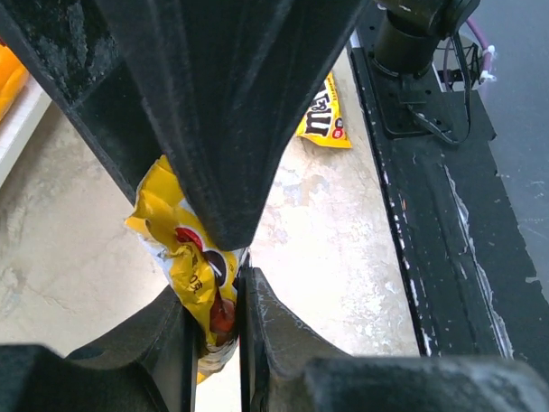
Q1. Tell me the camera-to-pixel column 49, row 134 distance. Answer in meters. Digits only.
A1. 0.405

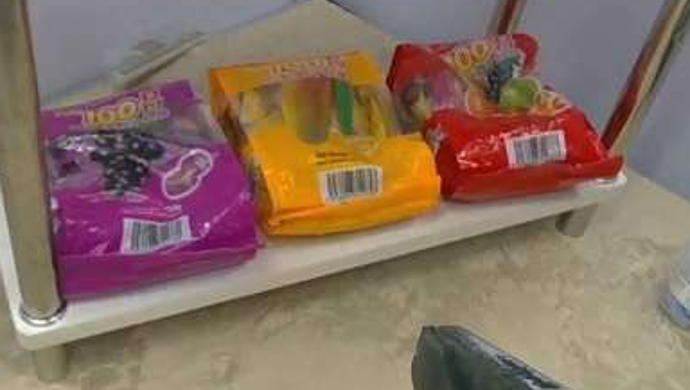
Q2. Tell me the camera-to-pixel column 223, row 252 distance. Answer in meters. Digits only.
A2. 0.480

